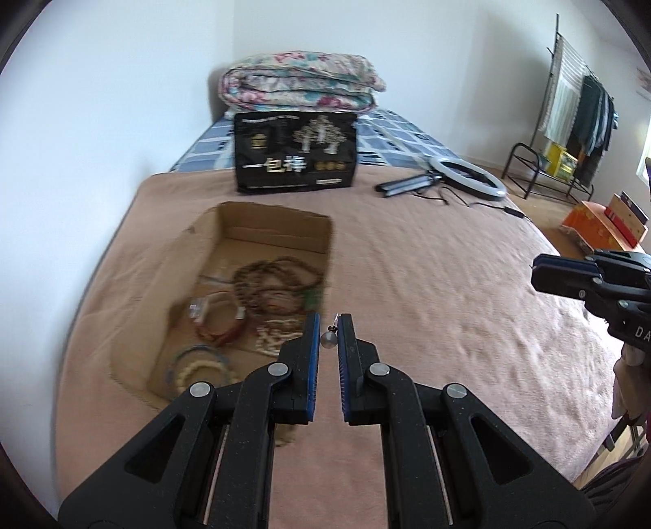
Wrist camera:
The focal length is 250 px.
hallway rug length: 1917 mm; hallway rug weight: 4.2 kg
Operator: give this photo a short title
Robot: gripper sorting jewelry on a bed
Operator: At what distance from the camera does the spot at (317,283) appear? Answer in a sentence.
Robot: The estimated depth of the spot at (317,283) from the camera is 0.295 meters.
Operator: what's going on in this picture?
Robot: a black two-fingered gripper holds a small piece of jewelry with a round bead above a bed, where an open box of bracelets, a black package and a ring light are lying.
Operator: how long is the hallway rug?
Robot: the hallway rug is 1917 mm long.
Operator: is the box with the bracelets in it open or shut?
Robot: open
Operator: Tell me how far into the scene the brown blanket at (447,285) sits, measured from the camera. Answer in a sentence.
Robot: In camera coordinates, the brown blanket at (447,285) has a depth of 0.321 meters.
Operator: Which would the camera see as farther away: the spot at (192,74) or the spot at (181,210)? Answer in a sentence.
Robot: Of the pair the spot at (192,74) and the spot at (181,210), the one farther out is the spot at (192,74).
